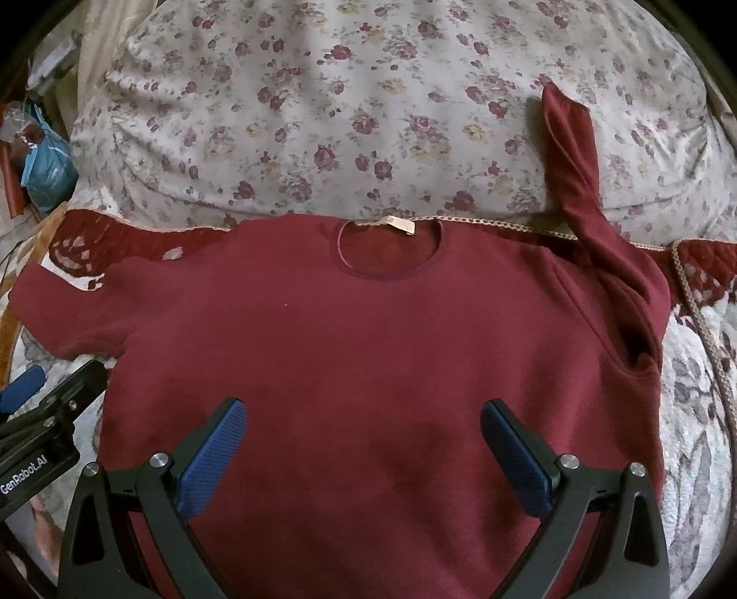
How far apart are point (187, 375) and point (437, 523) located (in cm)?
16.0

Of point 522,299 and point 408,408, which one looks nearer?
point 408,408

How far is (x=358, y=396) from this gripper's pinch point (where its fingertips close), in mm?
14

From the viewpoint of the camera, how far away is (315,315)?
0.186 meters

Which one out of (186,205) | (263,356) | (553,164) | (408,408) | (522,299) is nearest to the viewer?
(408,408)

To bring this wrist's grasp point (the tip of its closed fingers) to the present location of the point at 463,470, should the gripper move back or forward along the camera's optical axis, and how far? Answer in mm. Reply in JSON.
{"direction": "back", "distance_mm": 21}

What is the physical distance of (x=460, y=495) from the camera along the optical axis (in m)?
0.100

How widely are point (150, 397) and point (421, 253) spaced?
0.236 meters

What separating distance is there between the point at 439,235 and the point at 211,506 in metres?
0.272

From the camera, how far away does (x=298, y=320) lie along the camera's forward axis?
183 millimetres

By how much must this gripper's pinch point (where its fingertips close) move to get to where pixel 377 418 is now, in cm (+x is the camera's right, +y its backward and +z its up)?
(0.6, -0.3, -1.3)

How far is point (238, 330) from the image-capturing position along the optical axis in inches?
6.92

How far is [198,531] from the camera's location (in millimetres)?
89

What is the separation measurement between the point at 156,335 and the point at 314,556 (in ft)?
0.582

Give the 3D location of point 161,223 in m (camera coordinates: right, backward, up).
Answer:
(-0.325, -0.350, 0.151)

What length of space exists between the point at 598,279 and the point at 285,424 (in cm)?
27.1

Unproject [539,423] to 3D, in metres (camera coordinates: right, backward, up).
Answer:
(0.087, -0.114, -0.053)

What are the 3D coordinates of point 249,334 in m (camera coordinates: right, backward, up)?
(-0.075, -0.174, -0.011)

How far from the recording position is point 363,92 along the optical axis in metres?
0.242

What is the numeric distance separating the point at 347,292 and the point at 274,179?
0.642ft

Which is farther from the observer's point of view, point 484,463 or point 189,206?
point 189,206

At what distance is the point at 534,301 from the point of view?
0.596 ft

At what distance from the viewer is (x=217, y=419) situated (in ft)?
0.284

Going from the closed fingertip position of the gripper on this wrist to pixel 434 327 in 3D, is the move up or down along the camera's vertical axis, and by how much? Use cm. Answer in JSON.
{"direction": "up", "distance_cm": 3.0}

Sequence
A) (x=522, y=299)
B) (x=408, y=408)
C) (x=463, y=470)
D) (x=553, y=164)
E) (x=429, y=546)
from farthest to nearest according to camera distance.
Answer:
1. (x=553, y=164)
2. (x=522, y=299)
3. (x=408, y=408)
4. (x=463, y=470)
5. (x=429, y=546)

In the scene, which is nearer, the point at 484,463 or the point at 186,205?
the point at 484,463

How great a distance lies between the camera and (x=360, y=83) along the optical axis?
0.237 meters
